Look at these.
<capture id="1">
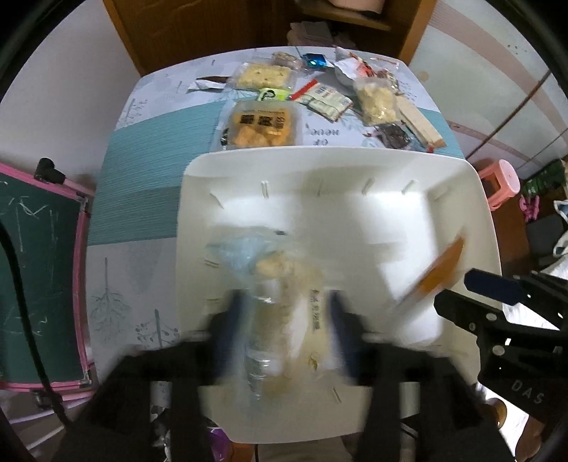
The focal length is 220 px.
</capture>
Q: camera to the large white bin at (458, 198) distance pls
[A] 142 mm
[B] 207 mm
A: B
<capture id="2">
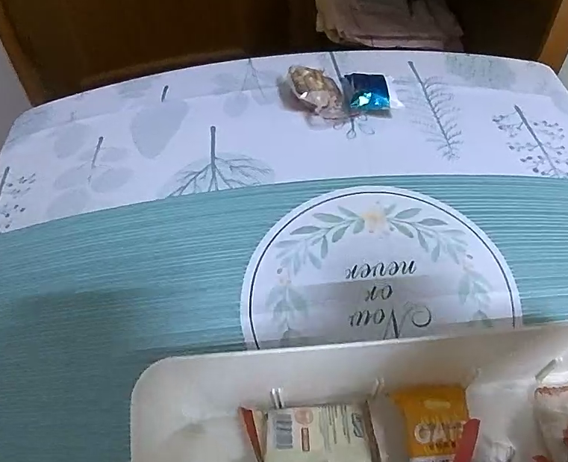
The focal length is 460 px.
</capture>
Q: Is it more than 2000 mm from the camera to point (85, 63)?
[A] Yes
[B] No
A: B
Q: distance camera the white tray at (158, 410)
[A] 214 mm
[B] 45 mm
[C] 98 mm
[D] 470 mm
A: A
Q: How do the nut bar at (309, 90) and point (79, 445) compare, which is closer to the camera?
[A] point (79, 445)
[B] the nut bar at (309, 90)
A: A
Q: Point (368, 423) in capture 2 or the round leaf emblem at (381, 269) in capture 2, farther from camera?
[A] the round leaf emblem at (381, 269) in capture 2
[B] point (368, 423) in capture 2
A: A
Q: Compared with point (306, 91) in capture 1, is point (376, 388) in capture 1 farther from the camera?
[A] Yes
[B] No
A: B
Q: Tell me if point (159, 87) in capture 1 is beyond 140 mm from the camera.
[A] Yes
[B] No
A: A
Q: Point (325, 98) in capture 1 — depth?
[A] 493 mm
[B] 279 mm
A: B
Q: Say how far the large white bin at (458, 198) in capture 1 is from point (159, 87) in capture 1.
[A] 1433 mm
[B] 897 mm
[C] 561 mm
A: C
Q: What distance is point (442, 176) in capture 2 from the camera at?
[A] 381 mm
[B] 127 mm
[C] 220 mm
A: A
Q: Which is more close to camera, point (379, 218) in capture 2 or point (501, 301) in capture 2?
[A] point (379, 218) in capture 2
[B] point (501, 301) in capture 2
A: B
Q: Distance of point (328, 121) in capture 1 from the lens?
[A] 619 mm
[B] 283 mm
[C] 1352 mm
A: B
